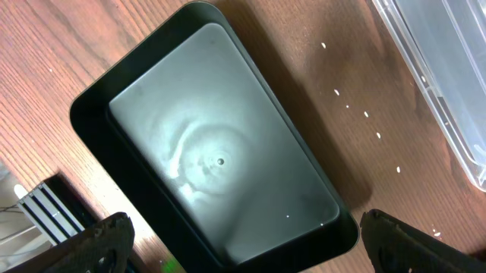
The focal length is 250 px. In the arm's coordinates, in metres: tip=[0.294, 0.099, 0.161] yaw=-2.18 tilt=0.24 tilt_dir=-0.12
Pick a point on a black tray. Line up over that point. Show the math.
Black tray: pixel (183, 125)
Where the gripper would land: (262, 131)
Offset right in the image ~ -0.087 m
Offset up in the image ~ 0.003 m
Image right, in the arm's axes = (cos(yaw), sin(yaw)) = (cos(-2.18), sin(-2.18)) = (-0.572, -0.820)
Image up, in the arm's axes = (-sin(yaw), cos(yaw)) = (0.820, -0.572)
Move = offset right * image right + offset up * image up = -0.087 * (-0.572, -0.820) + 0.003 * (0.820, -0.572) = (0.052, 0.070) m
Goal = tip + move = (0.294, 0.099) + (0.052, 0.070) = (0.346, 0.169) m
Distance to move = sqrt(0.052**2 + 0.070**2) = 0.087 m
Already lined up (within 0.02 m)? 0.087 >= 0.02, so no
